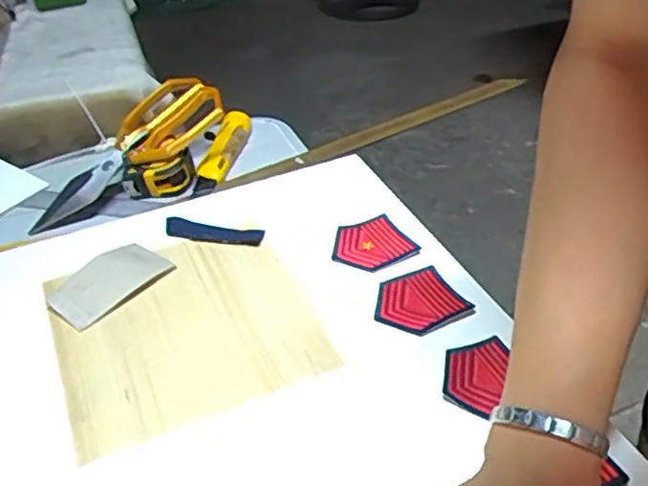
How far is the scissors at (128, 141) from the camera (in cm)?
66.1
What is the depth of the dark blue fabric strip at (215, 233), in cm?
60.5
